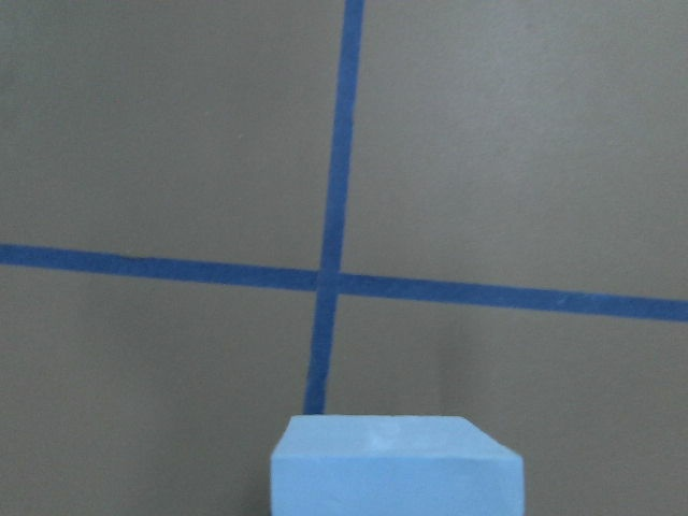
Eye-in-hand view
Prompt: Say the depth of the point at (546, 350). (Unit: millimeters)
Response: Estimated at 226 mm.

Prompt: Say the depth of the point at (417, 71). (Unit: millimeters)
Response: Estimated at 250 mm.

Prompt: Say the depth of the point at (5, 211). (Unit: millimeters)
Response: Estimated at 242 mm.

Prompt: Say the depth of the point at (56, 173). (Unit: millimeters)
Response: Estimated at 245 mm.

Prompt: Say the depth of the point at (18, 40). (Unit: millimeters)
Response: Estimated at 258 mm.

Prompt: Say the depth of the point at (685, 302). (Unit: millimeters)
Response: Estimated at 228 mm.

